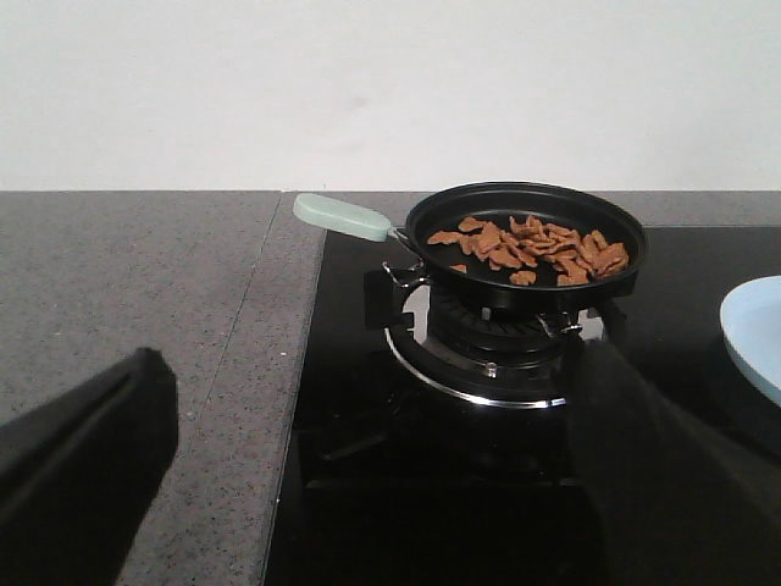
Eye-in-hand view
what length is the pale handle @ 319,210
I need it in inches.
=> 2.5 inches or so.
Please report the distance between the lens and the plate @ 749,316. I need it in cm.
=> About 44.8 centimeters.
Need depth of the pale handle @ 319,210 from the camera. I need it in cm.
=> It's 37.9 centimeters away.
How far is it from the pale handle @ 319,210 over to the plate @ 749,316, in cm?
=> 32.8 centimeters or so.
